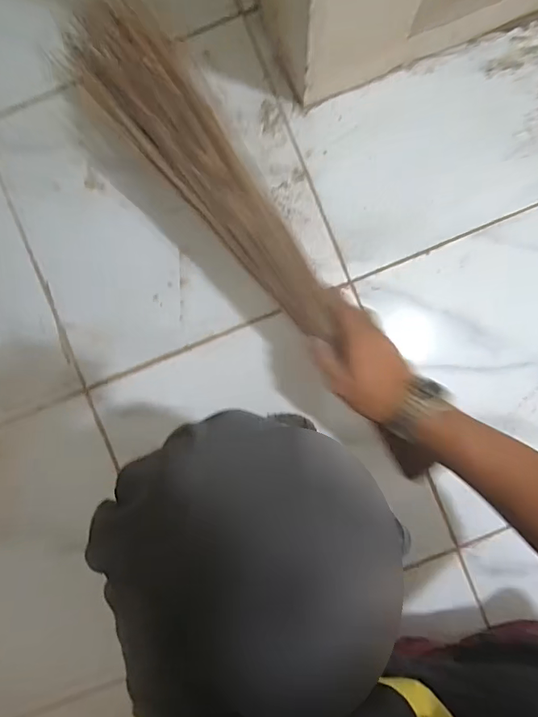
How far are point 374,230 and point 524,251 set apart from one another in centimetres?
21.1

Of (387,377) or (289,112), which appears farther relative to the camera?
(289,112)

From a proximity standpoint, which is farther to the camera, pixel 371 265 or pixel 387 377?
pixel 371 265

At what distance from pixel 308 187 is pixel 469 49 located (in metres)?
0.290

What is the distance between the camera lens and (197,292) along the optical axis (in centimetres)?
62.5

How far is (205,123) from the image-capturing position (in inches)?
18.07

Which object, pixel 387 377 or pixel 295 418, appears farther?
pixel 295 418

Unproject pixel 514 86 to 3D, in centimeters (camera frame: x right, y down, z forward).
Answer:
(33.8, -37.4, 60.6)

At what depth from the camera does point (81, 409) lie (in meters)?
0.635

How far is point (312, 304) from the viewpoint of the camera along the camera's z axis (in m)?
0.470

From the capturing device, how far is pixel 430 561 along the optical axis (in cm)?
61.5

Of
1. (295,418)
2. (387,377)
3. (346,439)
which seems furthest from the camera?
(346,439)

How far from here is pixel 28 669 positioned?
0.616 m

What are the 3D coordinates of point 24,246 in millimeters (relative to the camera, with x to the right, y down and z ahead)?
(-351, -161, 637)

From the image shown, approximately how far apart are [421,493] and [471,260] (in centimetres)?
33.5

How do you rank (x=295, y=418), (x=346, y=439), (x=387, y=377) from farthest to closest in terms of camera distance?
(x=346, y=439) > (x=295, y=418) > (x=387, y=377)

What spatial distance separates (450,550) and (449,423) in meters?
0.309

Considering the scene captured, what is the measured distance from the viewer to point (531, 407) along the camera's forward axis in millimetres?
610

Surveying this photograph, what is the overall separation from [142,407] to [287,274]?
11.43 inches

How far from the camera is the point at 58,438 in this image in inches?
24.71

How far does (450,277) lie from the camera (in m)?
0.615

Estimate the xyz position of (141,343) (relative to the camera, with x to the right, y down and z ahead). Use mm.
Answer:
(-180, -21, 625)

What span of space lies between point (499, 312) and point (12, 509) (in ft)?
2.441
